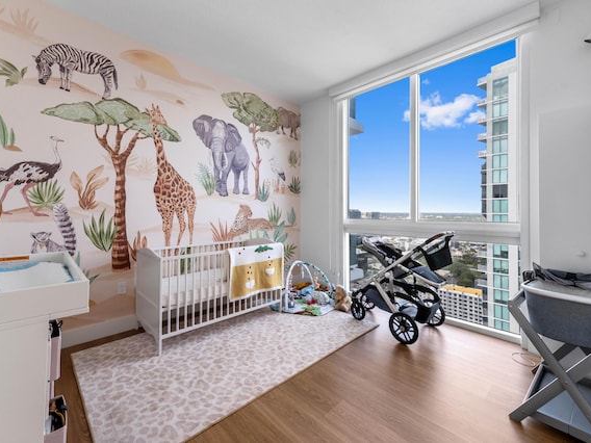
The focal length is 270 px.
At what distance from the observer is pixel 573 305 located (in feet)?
4.42

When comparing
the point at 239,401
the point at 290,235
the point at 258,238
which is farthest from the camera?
the point at 290,235

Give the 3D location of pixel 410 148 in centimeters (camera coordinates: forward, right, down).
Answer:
(305, 129, -82)

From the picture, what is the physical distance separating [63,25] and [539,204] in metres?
3.94

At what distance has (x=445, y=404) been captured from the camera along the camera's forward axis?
164cm

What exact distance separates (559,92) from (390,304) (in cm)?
212

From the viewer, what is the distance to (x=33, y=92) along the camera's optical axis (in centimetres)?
211

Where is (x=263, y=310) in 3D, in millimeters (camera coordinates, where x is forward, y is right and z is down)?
(3108, -360, 1013)

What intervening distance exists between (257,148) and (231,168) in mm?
504

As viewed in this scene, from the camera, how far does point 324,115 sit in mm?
3771

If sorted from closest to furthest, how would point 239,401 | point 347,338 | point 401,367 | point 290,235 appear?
1. point 239,401
2. point 401,367
3. point 347,338
4. point 290,235

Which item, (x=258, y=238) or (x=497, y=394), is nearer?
(x=497, y=394)

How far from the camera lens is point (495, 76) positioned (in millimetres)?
2485

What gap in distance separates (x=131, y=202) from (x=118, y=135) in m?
0.62

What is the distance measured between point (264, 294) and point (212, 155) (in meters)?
1.69

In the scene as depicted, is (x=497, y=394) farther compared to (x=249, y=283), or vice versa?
(x=249, y=283)

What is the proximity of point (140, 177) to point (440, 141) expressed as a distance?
9.99 feet

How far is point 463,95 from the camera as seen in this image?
268 cm

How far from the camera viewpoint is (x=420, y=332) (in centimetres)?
258

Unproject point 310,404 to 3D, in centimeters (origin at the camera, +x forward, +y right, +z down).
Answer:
(164, 9, 110)

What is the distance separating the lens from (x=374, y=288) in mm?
2750

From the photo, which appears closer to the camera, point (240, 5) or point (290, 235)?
point (240, 5)

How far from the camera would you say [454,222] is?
2702 millimetres
